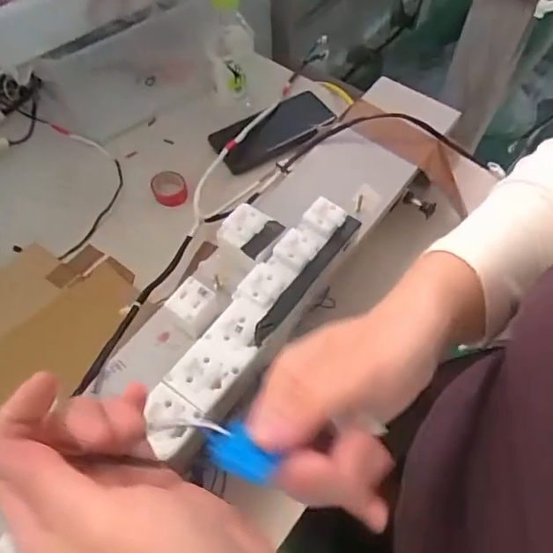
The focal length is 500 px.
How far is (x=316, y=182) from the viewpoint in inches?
23.53

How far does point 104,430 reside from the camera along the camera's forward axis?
0.210m

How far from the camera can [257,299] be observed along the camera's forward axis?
43.3cm

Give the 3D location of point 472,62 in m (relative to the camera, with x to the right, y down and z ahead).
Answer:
(0.414, -0.451, 1.062)

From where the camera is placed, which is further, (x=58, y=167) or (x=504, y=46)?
(x=504, y=46)

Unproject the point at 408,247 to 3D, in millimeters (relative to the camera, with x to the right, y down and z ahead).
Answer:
(157, -35, 599)

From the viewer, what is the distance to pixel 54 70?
0.585 m

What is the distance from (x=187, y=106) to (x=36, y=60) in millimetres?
204

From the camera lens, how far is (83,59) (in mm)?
595

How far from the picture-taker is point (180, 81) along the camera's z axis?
2.275 feet

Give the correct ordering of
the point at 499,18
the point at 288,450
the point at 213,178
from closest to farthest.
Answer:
the point at 288,450, the point at 213,178, the point at 499,18

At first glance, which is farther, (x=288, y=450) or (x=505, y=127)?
(x=505, y=127)

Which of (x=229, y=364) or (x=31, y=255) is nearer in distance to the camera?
(x=229, y=364)

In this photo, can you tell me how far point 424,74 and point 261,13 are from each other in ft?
3.978

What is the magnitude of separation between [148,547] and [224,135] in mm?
587

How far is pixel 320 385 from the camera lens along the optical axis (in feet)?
0.755

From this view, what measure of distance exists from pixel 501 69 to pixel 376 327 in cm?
107.7

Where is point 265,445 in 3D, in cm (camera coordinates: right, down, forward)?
(-0.5, 7.2, 21.4)

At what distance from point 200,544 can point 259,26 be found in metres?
1.328

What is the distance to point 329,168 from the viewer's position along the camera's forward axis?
0.586 meters

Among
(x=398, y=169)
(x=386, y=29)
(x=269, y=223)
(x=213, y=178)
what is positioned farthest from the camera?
(x=386, y=29)

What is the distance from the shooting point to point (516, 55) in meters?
1.078

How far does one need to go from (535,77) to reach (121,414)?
2.341 meters
